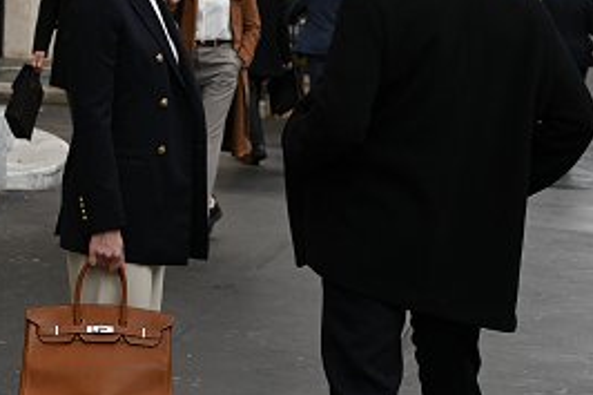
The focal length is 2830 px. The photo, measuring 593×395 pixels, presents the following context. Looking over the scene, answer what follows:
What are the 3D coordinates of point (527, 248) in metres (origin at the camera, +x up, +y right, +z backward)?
(-0.28, 1.27, -15.52)

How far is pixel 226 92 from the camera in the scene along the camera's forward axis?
15055 mm

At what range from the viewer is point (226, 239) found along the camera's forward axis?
14985 millimetres

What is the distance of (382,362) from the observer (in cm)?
628

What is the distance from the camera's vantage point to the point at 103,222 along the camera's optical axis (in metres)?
6.80

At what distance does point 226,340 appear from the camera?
36.8 ft

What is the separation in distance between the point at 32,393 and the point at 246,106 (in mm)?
10688

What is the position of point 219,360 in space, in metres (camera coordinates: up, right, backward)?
(-0.61, -0.29, -10.70)

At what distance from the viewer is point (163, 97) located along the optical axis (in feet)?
22.9

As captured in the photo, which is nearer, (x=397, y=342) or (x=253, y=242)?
(x=397, y=342)

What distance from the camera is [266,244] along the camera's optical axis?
14.8 meters

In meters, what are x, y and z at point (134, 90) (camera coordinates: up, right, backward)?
(0.26, -0.40, -6.95)

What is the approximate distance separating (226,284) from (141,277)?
611 cm

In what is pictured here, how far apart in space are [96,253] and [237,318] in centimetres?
513

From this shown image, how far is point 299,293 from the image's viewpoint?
12.8m

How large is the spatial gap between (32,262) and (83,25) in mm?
6537

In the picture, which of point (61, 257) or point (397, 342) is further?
point (61, 257)

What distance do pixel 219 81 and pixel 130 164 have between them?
8.17 meters

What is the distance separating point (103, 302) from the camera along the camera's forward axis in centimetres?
701

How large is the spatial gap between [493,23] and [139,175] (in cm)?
110
